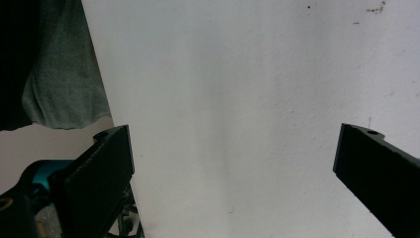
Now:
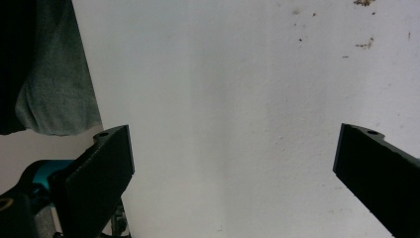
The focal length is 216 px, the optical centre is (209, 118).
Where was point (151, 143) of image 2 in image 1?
[158, 123]
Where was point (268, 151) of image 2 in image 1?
[279, 126]
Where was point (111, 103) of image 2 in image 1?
[117, 83]
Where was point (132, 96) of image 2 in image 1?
[138, 75]
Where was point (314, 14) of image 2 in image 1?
out of view
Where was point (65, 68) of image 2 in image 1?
[70, 57]
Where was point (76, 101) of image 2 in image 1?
[82, 91]
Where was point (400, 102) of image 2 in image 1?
[415, 69]
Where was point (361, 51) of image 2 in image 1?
[372, 16]
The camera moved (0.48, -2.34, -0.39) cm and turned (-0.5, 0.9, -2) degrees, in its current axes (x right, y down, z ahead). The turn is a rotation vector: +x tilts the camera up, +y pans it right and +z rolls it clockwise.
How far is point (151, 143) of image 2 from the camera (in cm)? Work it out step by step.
Match in image 1: (158, 123)
Lens distortion: small
With the camera's turn undone = (158, 123) rotated by (0.5, -0.9, 2) degrees = (154, 119)
Disparity in y = 119 - 143 = -24 px
Pixels from centre = 119 - 118 = 1 px
Depth = (focal length * move down - pixels from centre * move ahead) / disparity = (216 * (-2.34) - 1 * (-0.39)) / (-24) = (-505.44 - (-0.39)) / (-24) = -505.05 / (-24) = 21.0 cm
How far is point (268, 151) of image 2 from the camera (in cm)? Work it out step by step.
Match in image 1: (279, 126)
Lens distortion: small
With the camera's turn undone = (279, 126) rotated by (0.5, -0.9, 2) degrees = (275, 126)
Disparity in y = 126 - 151 = -25 px
Pixels from centre = 126 - 118 = 8 px
Depth = (focal length * move down - pixels from centre * move ahead) / disparity = (216 * (-2.34) - 8 * (-0.39)) / (-25) = (-505.44 - (-3.12)) / (-25) = -502.32 / (-25) = 20.1 cm
